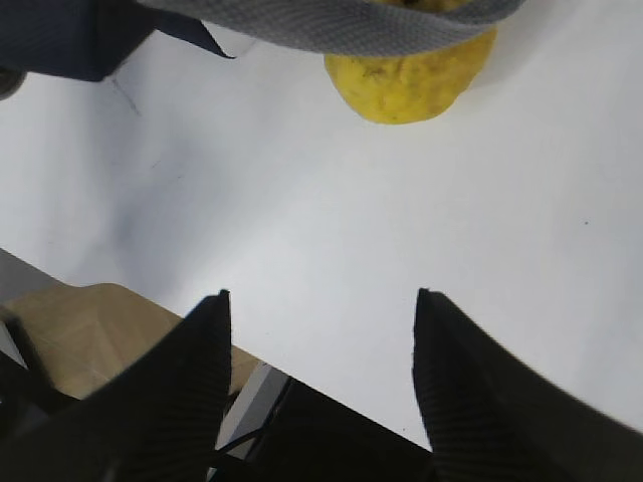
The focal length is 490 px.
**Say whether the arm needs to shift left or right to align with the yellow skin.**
right

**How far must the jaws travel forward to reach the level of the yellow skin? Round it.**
approx. 5 inches

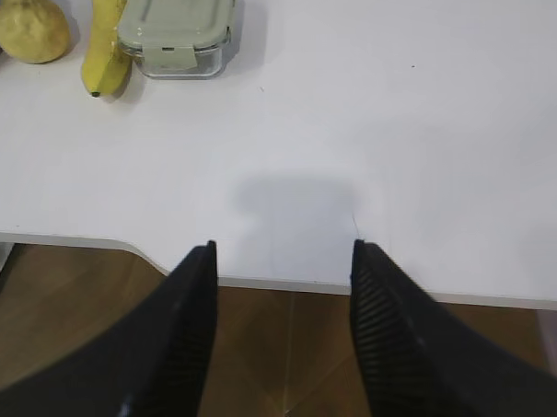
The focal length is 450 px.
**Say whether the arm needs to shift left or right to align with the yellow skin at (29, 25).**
left

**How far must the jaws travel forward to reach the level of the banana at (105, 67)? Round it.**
approx. 13 inches

